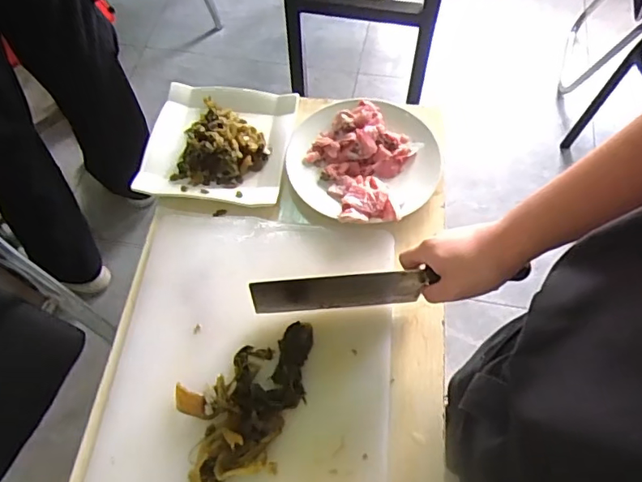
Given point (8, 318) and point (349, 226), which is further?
point (8, 318)

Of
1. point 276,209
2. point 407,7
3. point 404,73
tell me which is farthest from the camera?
point 404,73

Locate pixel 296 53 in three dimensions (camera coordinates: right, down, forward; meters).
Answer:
(-0.067, -0.510, 1.447)

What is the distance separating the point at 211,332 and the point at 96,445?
0.17 metres

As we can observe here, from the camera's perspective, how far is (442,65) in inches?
83.33

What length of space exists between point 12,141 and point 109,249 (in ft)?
1.78

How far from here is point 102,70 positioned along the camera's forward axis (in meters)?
1.17

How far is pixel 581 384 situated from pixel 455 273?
253 millimetres

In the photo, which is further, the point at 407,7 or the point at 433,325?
the point at 407,7

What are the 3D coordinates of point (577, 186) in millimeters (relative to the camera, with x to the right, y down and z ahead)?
(215, -46, 445)

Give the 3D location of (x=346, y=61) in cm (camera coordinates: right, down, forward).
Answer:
(9.5, -66.7, 197.0)

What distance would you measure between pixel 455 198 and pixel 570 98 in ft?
1.78

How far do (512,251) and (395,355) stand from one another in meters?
0.21

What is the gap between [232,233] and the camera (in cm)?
69.4

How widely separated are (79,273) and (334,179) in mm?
954

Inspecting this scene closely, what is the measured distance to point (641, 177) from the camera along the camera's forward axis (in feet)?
1.33

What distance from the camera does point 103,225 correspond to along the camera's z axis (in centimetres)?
171.3

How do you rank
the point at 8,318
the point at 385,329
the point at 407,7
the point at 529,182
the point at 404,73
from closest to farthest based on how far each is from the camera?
the point at 385,329
the point at 8,318
the point at 407,7
the point at 529,182
the point at 404,73

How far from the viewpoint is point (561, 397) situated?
0.28 metres

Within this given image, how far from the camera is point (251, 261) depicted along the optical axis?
0.68 m

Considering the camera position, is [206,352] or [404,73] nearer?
[206,352]

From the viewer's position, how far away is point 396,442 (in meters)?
0.57

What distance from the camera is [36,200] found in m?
1.20
